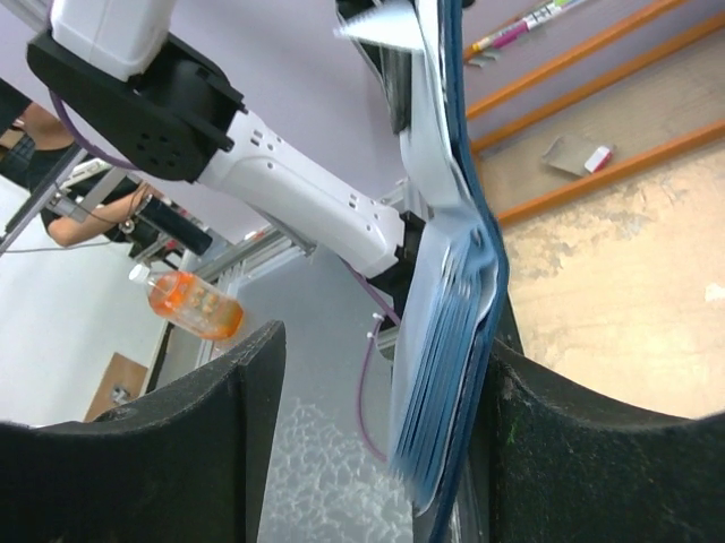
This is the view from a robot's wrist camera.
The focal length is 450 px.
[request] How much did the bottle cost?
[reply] I can't tell from the photo.
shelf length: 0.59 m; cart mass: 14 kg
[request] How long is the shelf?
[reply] 0.59 m
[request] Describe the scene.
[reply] Two black gripper fingers are in the foreground, with a blue-edged item made of pale, thin sheets between them. Behind it are a white and black robot arm, a grey surface and a clear bottle with orange contents, while part of a person shows at the left edge. On the right is a worn tan surface with orange-brown strips, and some markers lie near the top.
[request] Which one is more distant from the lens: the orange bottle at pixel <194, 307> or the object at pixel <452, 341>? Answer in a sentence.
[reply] The orange bottle lies farther out.
